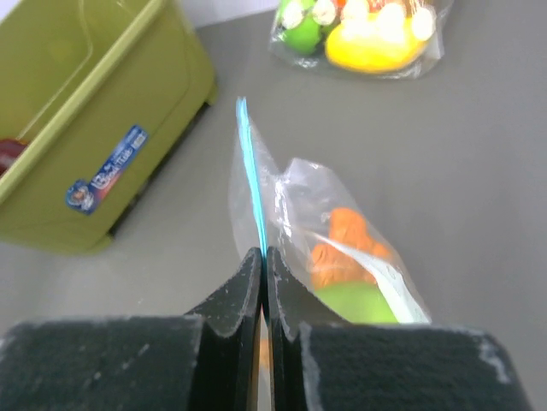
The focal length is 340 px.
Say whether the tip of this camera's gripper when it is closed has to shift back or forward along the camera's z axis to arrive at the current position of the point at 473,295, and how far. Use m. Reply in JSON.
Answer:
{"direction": "forward", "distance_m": 0.143}

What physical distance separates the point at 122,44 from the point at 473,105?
375mm

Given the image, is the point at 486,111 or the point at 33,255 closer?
the point at 486,111

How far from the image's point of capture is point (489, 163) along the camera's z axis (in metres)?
0.333

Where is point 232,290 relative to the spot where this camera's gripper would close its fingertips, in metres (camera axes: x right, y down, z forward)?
(-0.008, 0.003, -0.053)

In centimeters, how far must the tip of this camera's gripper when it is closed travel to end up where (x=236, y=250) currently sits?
24.3

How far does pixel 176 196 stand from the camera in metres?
0.450

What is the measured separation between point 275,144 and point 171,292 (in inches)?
8.73

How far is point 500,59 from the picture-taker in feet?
1.225

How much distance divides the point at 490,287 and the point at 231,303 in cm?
29.0

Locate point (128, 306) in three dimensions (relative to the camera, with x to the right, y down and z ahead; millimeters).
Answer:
(-176, 119, 406)

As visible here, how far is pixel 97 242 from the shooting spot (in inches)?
17.22

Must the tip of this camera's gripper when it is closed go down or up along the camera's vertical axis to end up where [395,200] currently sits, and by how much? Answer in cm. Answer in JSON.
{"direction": "up", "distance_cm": 2.8}

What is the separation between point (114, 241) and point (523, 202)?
1.557 feet

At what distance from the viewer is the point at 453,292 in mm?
298

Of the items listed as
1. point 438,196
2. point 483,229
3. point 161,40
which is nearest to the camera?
point 483,229

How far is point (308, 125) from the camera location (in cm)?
42.4

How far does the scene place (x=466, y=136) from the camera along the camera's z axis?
13.83 inches

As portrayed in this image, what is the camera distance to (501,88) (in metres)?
0.359

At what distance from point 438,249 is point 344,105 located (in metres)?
0.207

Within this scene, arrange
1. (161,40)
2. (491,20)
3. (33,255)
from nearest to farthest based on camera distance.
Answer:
(161,40) → (491,20) → (33,255)

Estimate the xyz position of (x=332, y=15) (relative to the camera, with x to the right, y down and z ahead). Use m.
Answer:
(0.070, -0.228, 0.394)

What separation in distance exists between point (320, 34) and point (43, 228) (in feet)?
1.303

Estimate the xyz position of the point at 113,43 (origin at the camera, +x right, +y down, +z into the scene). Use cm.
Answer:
(-27.4, -28.2, 56.6)

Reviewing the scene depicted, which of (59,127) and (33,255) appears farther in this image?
(33,255)

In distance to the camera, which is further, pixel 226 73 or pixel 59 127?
pixel 226 73

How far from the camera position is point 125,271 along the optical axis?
1.404 ft
